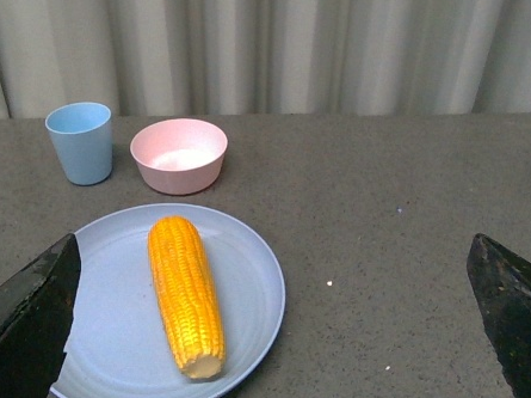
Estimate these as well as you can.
Input: Sliding the camera sideways to get the corn out of the shot quickest, which way should it move, left or right?
Output: Right
Input: Swiping the corn toward the gripper: left or right, from the camera's view?
Output: Right
